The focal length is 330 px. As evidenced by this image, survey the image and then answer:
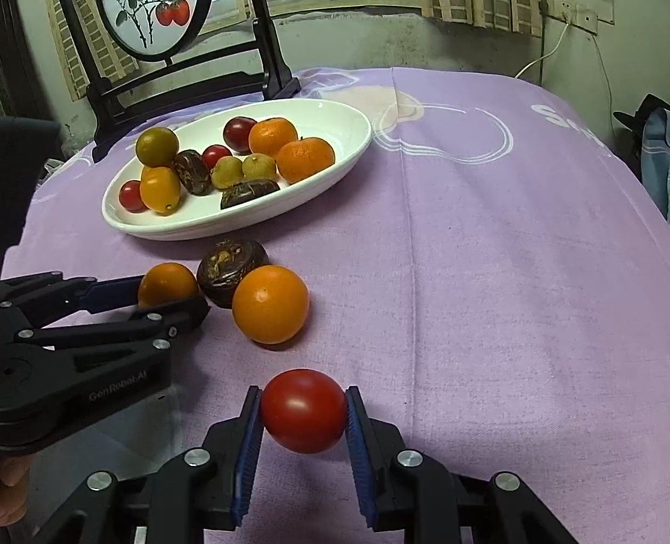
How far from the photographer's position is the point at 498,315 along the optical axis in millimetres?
155

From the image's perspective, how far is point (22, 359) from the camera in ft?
0.217

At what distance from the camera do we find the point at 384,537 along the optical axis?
0.306ft

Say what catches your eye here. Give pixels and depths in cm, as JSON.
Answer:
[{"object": "tomato", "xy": [303, 411], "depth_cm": 9.6}]

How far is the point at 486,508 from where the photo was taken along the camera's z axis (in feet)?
0.190

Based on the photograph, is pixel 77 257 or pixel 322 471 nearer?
pixel 322 471

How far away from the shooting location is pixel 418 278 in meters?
0.180

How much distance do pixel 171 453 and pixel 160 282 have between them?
93mm

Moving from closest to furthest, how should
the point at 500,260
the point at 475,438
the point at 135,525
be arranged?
the point at 135,525
the point at 475,438
the point at 500,260

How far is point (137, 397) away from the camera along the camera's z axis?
9.6 cm

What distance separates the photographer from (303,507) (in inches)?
4.14

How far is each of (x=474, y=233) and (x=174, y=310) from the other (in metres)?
0.182

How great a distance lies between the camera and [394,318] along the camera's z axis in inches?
6.47

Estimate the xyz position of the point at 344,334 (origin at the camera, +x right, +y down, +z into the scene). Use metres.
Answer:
(0.005, 0.031, 0.162)

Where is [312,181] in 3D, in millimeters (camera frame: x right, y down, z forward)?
(-13, -57, 201)

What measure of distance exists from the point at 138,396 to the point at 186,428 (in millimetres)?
47

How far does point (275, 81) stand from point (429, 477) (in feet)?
1.568

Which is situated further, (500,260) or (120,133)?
(120,133)
